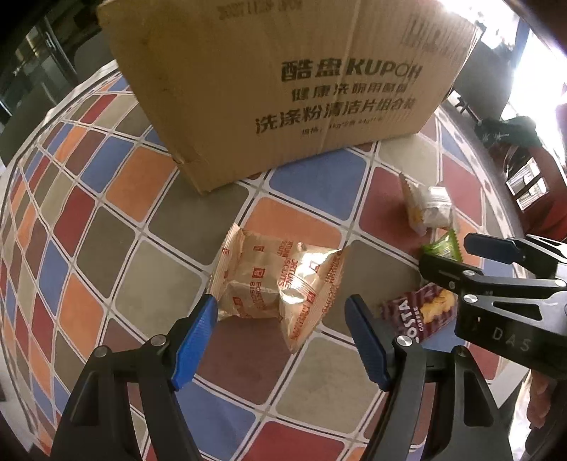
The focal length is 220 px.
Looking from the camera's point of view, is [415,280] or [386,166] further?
[386,166]

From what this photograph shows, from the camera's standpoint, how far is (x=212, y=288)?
132 millimetres

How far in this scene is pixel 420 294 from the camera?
0.14 metres

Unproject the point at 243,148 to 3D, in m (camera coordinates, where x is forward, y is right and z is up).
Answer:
(0.127, -0.024, 0.058)

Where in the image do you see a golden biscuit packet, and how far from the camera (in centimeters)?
(276,280), 10.7 centimeters

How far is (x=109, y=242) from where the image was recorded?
0.503 ft

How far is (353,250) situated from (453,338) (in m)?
0.13

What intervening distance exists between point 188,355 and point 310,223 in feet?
0.39

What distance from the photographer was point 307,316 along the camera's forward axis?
11.3 cm

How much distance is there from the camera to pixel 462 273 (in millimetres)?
91

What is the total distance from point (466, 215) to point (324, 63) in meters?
0.20

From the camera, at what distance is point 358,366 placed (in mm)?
132

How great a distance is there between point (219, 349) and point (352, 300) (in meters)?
0.10

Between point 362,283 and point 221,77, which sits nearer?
point 221,77

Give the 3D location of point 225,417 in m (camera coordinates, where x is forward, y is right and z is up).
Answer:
(0.120, -0.042, -0.131)

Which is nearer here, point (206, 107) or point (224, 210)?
point (206, 107)

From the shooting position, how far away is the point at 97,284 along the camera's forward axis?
0.470 ft

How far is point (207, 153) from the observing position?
117 millimetres

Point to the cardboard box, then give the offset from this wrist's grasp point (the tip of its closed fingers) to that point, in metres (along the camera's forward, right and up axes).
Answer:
(284, 89), offset (-0.039, 0.002, 0.112)
